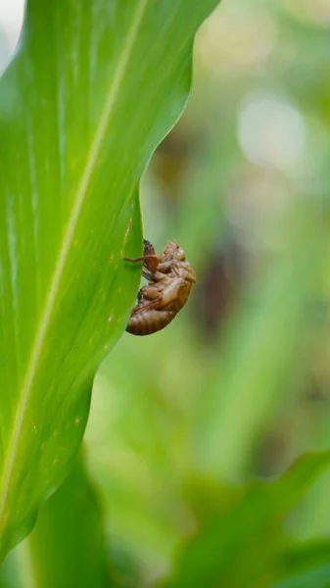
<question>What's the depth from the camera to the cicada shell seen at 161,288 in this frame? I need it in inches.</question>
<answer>11.1</answer>
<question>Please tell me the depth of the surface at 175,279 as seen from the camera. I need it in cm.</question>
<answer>28.6</answer>
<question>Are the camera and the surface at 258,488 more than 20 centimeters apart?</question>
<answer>yes</answer>
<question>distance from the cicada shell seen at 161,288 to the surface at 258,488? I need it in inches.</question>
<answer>2.7</answer>
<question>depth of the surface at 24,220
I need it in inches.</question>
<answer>8.7</answer>
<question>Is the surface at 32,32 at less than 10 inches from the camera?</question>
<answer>yes</answer>
